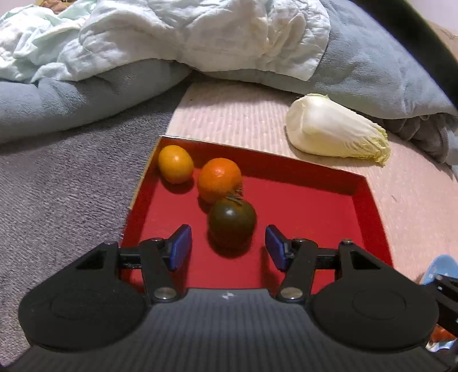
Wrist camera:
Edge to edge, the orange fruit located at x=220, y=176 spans 3.9 cm.
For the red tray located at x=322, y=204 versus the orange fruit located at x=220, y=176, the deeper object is the red tray.
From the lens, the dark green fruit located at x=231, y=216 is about 15.4 cm away.
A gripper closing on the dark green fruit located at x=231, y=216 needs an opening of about 3.7 cm.
